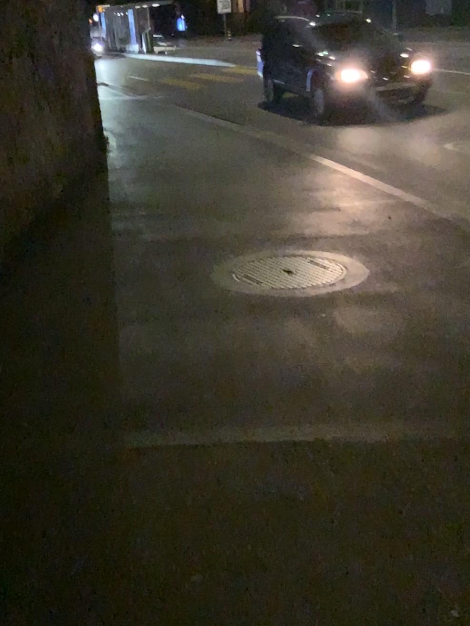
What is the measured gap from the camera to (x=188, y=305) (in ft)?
14.2

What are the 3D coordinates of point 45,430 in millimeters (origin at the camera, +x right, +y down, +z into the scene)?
(-759, 472, 3016)

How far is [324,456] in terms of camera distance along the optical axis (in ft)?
9.11

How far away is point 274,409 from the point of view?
124 inches

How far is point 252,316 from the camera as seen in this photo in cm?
413

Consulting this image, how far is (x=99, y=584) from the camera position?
2129 mm

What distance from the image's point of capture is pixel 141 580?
2137mm

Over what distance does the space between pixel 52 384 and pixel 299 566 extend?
1.67m

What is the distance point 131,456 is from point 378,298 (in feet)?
6.62

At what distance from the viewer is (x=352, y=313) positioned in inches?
162

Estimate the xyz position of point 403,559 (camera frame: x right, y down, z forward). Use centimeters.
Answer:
(49, 72, 220)

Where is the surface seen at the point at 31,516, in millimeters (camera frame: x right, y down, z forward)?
(-665, 665, 2445)

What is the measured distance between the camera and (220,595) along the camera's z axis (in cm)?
208

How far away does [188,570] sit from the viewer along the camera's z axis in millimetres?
2177
